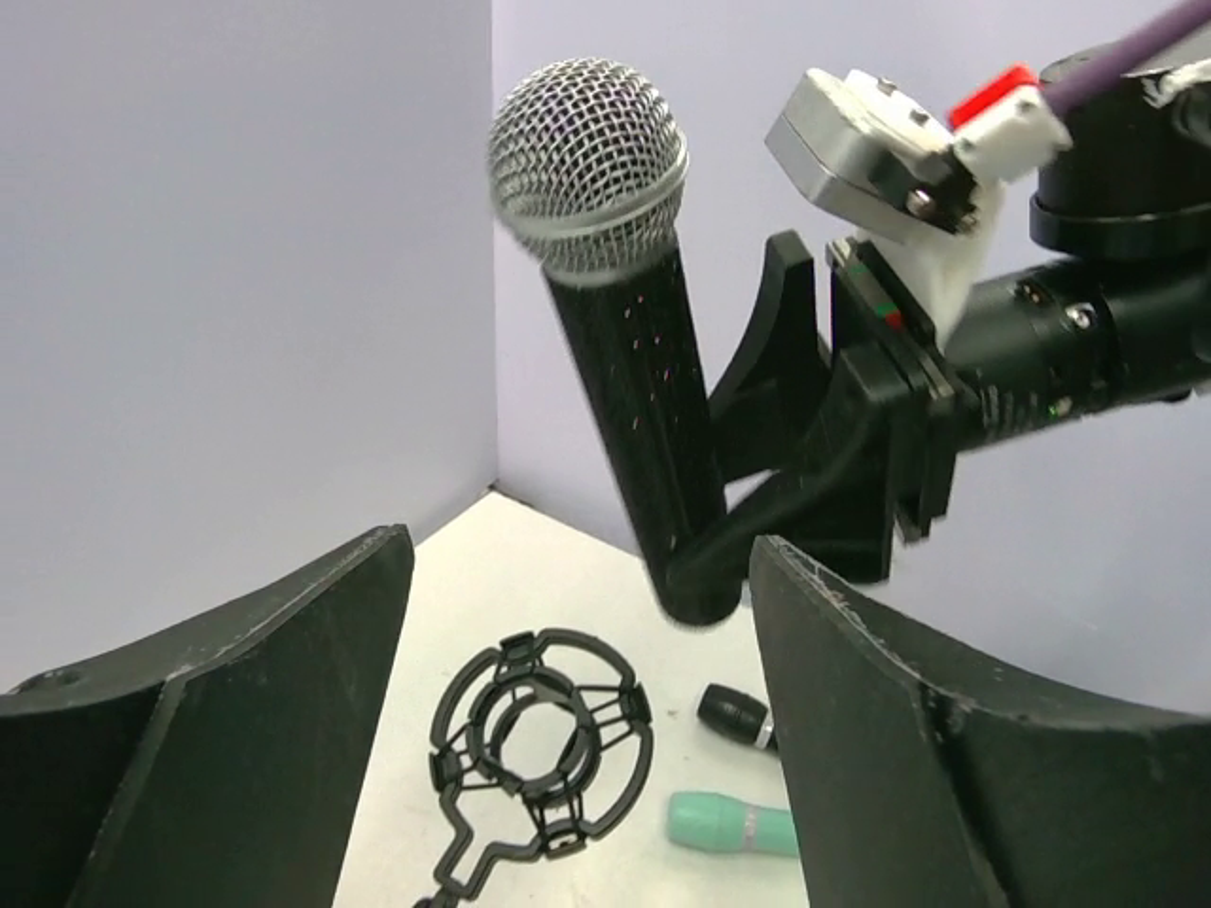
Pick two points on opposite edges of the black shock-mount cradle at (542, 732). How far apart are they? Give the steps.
Real size ≈ 9.9 cm
Edges: (532, 861), (551, 629)
Size in pixels = sqrt((551 - 532)^2 + (861 - 629)^2) = 233 px
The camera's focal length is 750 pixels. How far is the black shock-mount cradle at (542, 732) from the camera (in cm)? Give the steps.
Depth = focal length * real size / size in pixels = 750 * 9.9 / 233 = 31.9 cm
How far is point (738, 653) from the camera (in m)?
0.814
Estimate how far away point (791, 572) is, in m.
0.118
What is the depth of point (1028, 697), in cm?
7.1
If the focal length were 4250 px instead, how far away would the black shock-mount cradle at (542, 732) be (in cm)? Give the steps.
Depth = focal length * real size / size in pixels = 4250 * 9.9 / 233 = 180.6 cm
